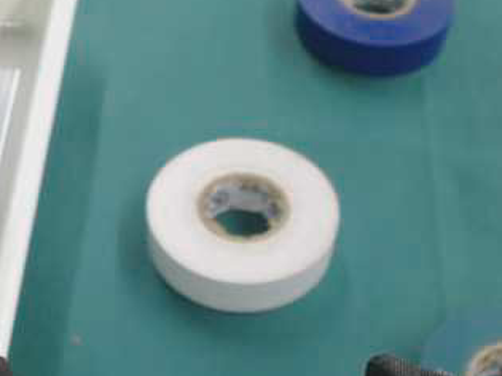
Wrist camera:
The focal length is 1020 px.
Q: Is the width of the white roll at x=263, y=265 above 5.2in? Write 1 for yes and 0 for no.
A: 0
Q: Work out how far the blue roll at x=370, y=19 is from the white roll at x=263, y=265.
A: roughly 6.1in
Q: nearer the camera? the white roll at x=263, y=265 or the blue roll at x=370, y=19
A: the white roll
